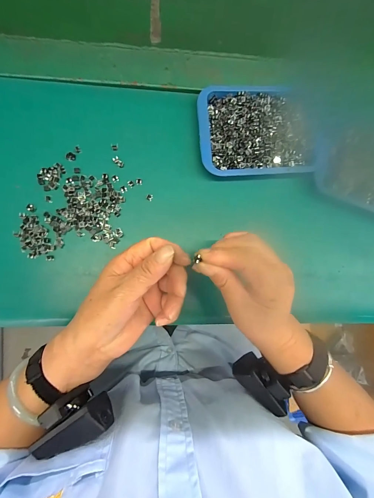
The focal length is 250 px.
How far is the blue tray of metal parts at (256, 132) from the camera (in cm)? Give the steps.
Opposite edges: (198, 131), (314, 131)
Actual size ≈ 14.9 cm
Size in the image = 314 - 198 = 116 px
Depth = focal length × actual size / size in the image = 250 × 14.9 / 116 = 32.1 cm
